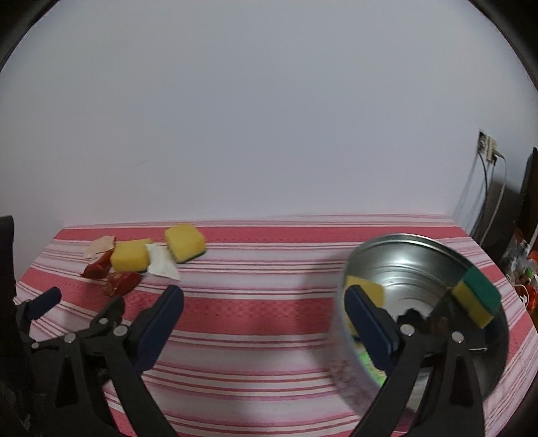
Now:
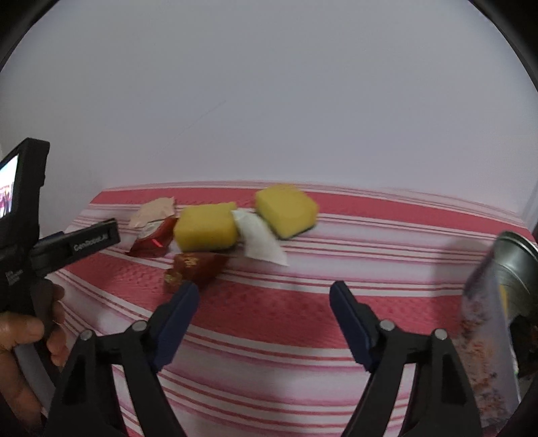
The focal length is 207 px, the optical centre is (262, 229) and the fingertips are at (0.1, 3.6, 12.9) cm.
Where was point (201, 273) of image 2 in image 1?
[123, 284]
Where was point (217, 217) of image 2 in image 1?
[136, 249]
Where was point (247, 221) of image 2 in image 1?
[155, 251]
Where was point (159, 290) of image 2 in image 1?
[100, 299]
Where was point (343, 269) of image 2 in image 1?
[218, 281]
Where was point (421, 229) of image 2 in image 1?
[301, 246]
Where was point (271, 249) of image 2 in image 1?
[169, 269]
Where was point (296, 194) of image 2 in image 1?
[190, 229]
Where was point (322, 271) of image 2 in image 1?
[203, 283]
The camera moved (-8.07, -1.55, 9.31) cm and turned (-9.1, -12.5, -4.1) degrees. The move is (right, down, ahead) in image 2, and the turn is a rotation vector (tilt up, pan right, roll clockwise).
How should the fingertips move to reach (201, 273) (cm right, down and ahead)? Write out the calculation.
In image 1: (123, 284)
Lens distortion: too large to triangulate
Depth by eye ≈ 16.6 cm
Right of the camera ≈ -5.2 cm
Down from the camera ≈ 3.6 cm
From the fingertips = (right, down, depth) - fingertips = (-5.2, 3.6, 16.6) - (0.1, 3.6, 12.9) = (-5.3, 0.0, 3.7) cm
Is that point where the fingertips would close? no
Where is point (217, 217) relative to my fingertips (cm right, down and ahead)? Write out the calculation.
In image 1: (136, 249)
Lens distortion: too large to triangulate
Depth by eye ≈ 21.6 cm
Right of the camera = (x - centre x) × depth / focal length = (217 - 262) × 21.6 / 207 = -4.7 cm
Down from the camera = (y - centre y) × depth / focal length = (217 - 229) × 21.6 / 207 = -1.3 cm
From the fingertips = (right, down, depth) - fingertips = (-4.7, -1.3, 21.6) - (0.1, 3.6, 12.9) = (-4.8, -4.9, 8.7) cm
Is that point where the fingertips would close? no
